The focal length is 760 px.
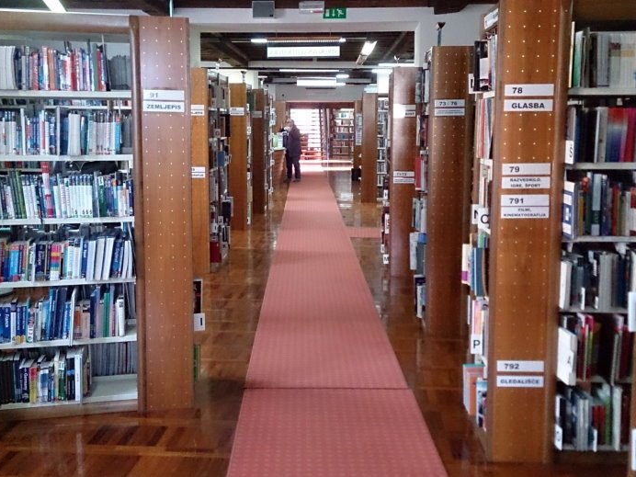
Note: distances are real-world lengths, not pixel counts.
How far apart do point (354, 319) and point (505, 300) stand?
9.77 feet

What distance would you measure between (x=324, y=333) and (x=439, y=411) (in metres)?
1.80

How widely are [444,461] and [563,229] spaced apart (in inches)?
52.8

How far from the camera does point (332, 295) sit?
7.71 m

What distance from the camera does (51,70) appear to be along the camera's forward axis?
4.35 metres

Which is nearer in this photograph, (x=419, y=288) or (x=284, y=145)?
(x=419, y=288)

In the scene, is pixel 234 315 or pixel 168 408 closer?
pixel 168 408

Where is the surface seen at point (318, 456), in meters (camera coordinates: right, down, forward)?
(0.00, 1.13, 3.96)

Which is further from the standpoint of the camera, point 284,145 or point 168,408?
point 284,145

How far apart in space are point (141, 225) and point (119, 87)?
32.7 inches

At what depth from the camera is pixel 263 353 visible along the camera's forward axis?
577 centimetres

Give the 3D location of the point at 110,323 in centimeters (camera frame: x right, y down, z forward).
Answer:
(-127, 52, 463)

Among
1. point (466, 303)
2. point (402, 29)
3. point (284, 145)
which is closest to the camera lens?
point (466, 303)

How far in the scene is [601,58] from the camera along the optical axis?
153 inches

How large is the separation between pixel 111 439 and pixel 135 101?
6.33 feet

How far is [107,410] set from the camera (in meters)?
4.62

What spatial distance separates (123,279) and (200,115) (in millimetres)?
4120

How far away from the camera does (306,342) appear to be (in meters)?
6.06

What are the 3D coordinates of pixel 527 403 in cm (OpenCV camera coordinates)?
(108, 86, 398)

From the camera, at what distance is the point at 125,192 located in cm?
453

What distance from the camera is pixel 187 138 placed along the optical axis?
4.48 metres

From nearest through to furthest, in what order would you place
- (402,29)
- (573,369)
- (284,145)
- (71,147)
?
1. (573,369)
2. (71,147)
3. (402,29)
4. (284,145)

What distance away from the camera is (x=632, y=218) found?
390 cm
